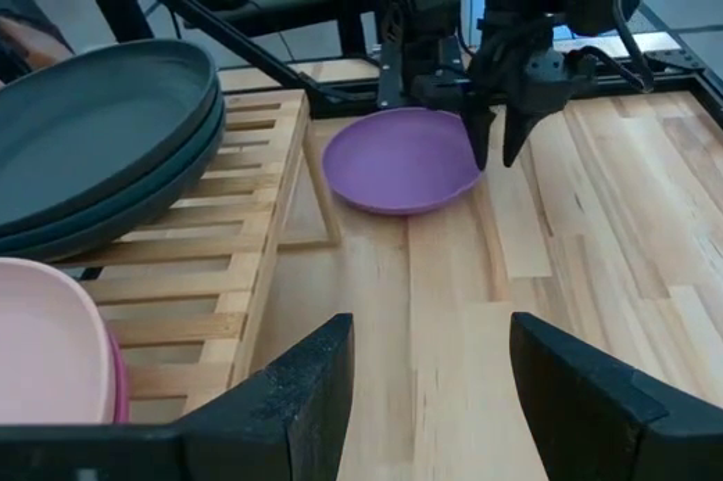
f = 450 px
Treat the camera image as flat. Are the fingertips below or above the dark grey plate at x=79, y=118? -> Below.
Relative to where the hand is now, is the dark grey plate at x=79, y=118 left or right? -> Left.
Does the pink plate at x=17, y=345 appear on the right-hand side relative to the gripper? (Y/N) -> N.
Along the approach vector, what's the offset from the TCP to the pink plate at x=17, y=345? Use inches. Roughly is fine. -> Roughly 3 in.
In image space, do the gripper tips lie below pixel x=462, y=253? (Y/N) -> Y.
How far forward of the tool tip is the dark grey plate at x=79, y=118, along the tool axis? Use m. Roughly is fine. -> Roughly 0.22 m.
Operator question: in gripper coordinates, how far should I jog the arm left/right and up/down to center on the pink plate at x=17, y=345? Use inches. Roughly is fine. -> 7 in left, 2 in down.
